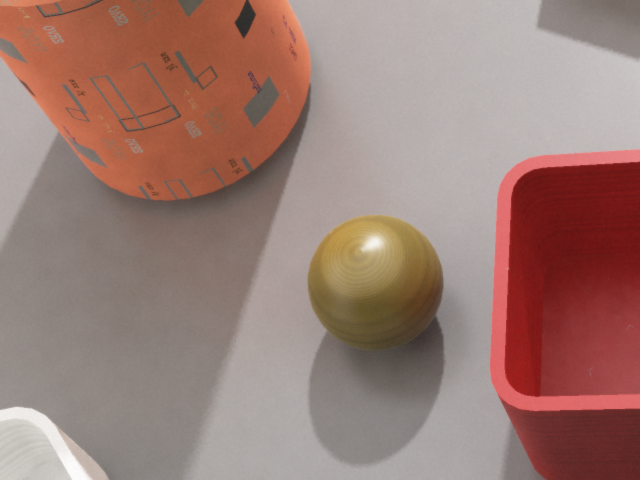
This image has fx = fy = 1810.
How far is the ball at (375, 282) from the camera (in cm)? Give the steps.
Actual size ≈ 3.9 cm
Endpoints: (375, 215), (375, 350)
Size in the image = 350 − 215 = 135 px
Distance = focal length × actual size / size in the image = 1810 × 3.9 / 135 = 52.3 cm
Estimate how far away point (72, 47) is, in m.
0.502
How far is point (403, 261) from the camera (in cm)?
51.2
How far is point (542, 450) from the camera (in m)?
0.485
